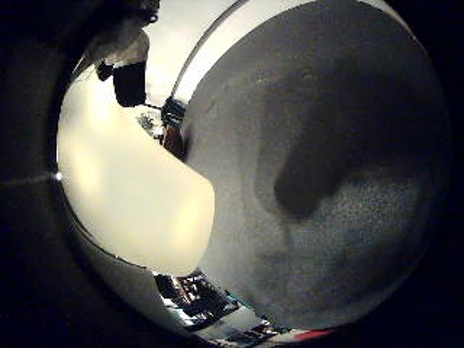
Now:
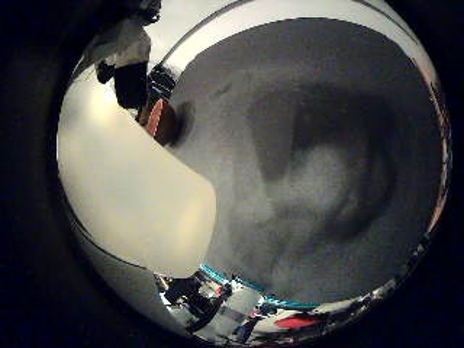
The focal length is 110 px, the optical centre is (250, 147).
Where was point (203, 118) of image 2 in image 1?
[198, 133]
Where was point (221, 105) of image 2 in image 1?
[209, 118]
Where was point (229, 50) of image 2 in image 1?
[218, 70]
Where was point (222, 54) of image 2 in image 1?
[213, 76]
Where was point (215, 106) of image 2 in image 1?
[205, 121]
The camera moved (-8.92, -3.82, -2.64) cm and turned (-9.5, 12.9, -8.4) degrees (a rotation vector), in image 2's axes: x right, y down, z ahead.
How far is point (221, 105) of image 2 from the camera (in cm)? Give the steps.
Match in image 1: (209, 118)
Lens distortion: small
Corrected for the turn = (209, 118) rotated by (9.5, -12.9, 8.4) degrees = (181, 83)
Disparity in x = 181 - 221 = -40 px
Pixels from centre = 181 - 250 = -69 px
Depth = (focal length * move right - pixels from centre * move ahead) / disparity = (110 * (-8.92) - (-69) * (-2.64)) / (-40) = (-981.2 - 182.16) / (-40) = -1163.36 / (-40) = 29.1 cm
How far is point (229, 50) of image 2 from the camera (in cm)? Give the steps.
Match in image 1: (218, 70)
Lens distortion: too large to triangulate
Estimated depth ≈ 35.4 cm
